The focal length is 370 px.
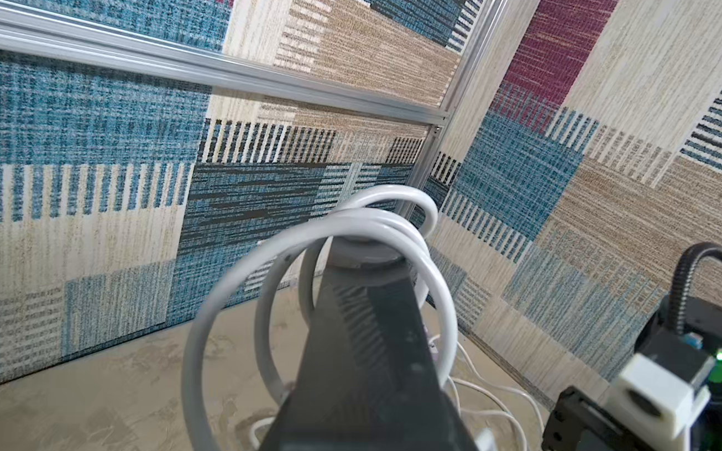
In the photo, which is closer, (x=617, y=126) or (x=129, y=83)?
(x=129, y=83)

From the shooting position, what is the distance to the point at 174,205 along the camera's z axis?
482 millimetres

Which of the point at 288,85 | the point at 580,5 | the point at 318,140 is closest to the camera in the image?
the point at 288,85

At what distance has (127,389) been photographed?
1.565ft

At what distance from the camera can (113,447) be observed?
425mm

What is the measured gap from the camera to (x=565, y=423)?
30.0 centimetres

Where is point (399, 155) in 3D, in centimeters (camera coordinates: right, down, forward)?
(8.7, -14.9, 82.3)

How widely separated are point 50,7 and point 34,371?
1.274 feet

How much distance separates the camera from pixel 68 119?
0.34m

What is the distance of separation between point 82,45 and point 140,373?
1.234ft

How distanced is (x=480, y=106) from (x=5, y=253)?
0.79 m

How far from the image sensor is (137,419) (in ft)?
1.50

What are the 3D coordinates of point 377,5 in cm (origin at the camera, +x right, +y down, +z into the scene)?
(2.5, -31.0, 53.4)

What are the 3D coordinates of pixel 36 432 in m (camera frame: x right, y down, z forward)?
(-0.337, 0.201, 0.410)

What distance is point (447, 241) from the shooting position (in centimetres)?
89.2

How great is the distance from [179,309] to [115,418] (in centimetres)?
16.1

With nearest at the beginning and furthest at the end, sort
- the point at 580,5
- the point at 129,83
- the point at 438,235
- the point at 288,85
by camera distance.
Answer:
the point at 129,83, the point at 288,85, the point at 580,5, the point at 438,235

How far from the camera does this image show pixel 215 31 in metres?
0.39

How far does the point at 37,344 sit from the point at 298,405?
520 mm

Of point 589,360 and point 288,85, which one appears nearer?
point 288,85

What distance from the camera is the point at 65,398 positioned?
0.44 meters

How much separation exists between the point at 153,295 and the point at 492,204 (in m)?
0.66

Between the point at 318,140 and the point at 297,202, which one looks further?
the point at 297,202
